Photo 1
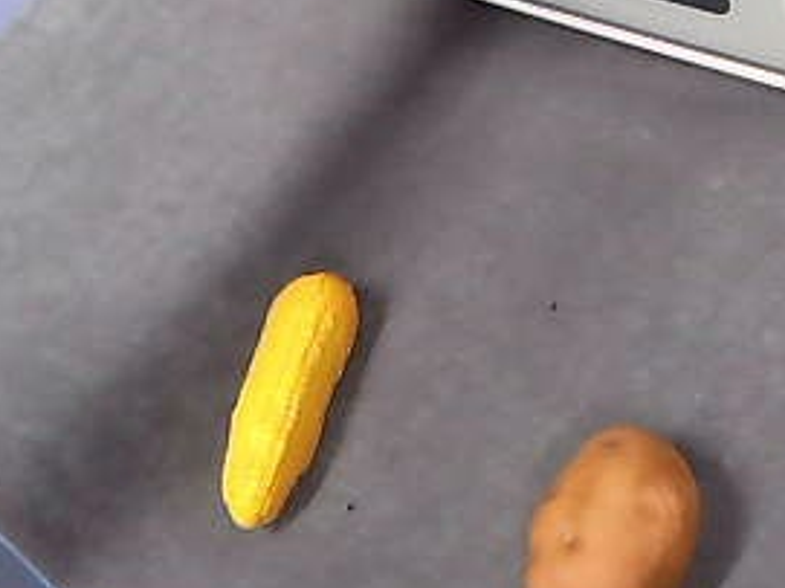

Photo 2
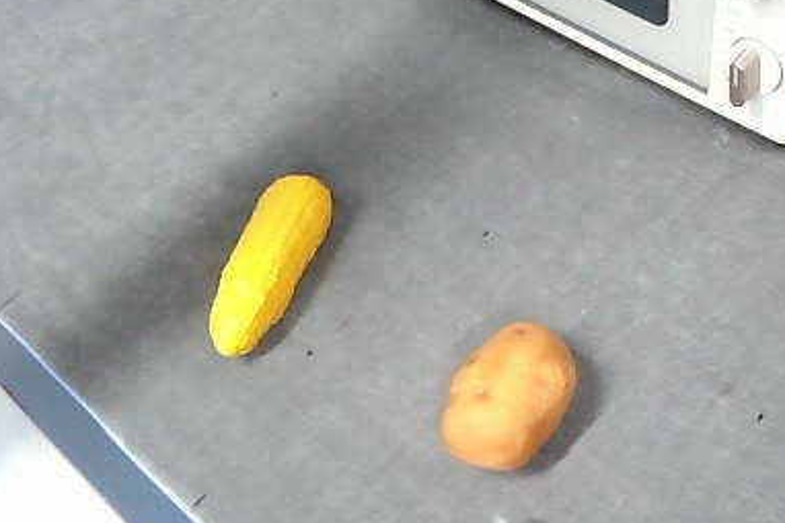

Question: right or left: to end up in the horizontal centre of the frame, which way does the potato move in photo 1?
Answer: Left.

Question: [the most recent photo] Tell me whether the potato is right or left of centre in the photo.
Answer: Right.

